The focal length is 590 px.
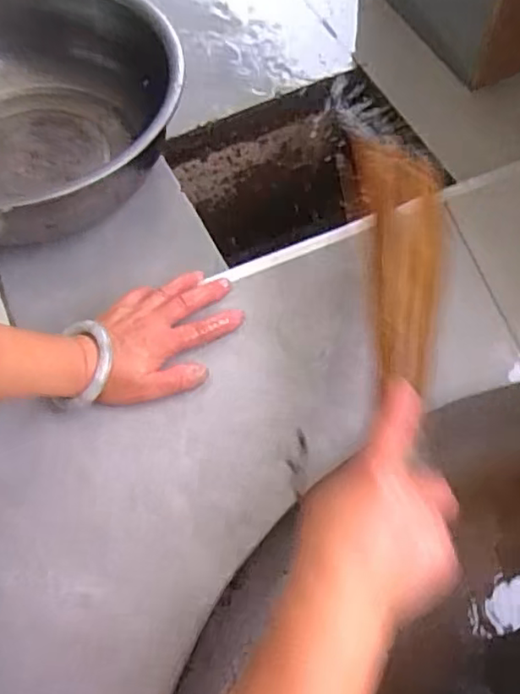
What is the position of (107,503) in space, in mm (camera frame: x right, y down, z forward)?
(-122, 127, 464)

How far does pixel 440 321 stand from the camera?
21.43 inches

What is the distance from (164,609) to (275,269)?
31.9cm

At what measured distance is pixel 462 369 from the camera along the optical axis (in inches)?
19.88

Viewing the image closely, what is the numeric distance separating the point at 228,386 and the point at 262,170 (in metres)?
0.50

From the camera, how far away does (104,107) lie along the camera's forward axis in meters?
0.79

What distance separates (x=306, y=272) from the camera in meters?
0.57

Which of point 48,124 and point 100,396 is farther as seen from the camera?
point 48,124

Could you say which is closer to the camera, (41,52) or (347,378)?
(347,378)

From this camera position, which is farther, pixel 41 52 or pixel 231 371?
pixel 41 52

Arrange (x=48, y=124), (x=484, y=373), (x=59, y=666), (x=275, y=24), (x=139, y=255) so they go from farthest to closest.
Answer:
(x=275, y=24)
(x=48, y=124)
(x=139, y=255)
(x=484, y=373)
(x=59, y=666)

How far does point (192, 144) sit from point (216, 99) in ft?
0.21

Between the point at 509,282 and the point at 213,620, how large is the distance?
463 millimetres

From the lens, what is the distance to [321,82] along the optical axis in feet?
2.57

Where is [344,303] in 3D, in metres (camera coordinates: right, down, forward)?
(0.077, -0.037, 0.542)

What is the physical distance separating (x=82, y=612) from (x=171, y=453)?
13.7cm

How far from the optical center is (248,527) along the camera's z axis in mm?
437

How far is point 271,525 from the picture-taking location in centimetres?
43.3

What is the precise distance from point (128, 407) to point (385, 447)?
25.1 centimetres

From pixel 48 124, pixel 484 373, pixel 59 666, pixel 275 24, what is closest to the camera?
pixel 59 666

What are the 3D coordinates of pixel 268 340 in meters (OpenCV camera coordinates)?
(0.008, -0.004, 0.533)

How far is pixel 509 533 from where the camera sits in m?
0.54

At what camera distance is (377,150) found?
1.604 feet
